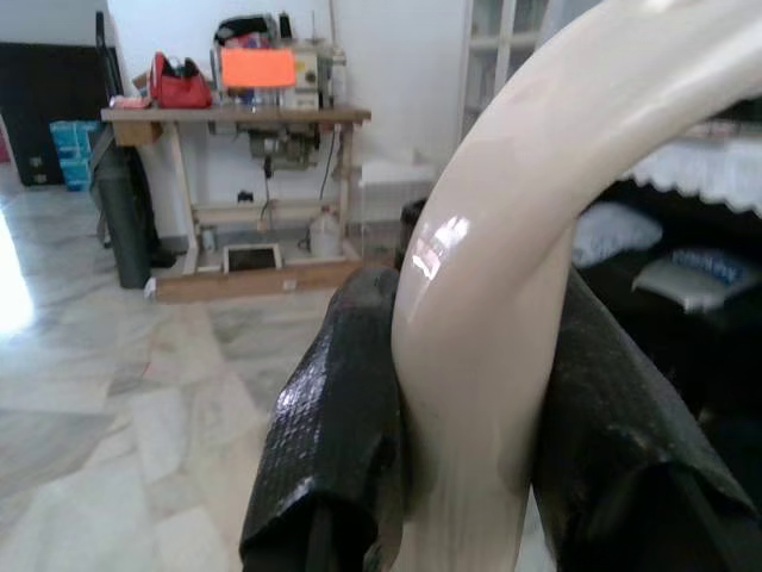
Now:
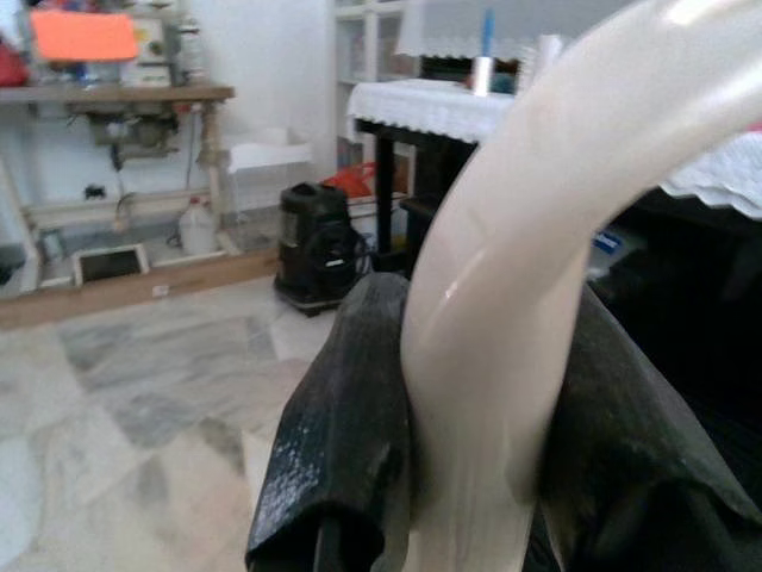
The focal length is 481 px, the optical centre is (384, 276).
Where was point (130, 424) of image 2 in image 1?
[256, 392]
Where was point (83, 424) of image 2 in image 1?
[221, 385]
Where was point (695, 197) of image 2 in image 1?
out of view
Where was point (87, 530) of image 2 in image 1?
[218, 467]
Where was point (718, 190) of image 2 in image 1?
out of view
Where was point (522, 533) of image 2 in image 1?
on the gripper
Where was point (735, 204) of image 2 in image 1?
out of view
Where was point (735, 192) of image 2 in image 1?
out of view
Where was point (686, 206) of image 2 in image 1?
out of view
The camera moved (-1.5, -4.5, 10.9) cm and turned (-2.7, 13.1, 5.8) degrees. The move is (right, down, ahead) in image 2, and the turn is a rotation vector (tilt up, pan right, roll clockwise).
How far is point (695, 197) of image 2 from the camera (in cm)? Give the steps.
Match in image 1: out of view, so can't triangulate
Estimated depth ≈ 86.5 cm
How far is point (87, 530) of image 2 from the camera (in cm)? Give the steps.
Match in image 1: (218, 467)
Lens distortion: small
With the camera's turn undone = (218, 467) rotated by (2.7, -13.1, -5.8) degrees = (109, 483)
Parallax in y = 483 - 530 = -47 px
Pixels from centre = 483 - 276 = 207 px
Depth = (focal length · move down - pixels from centre · move ahead) / parallax = (481 · (-4.5) - 207 · 10.9) / (-47) = (-2164.5 - 2256.3) / (-47) = -4420.8 / (-47) = 94.1 cm
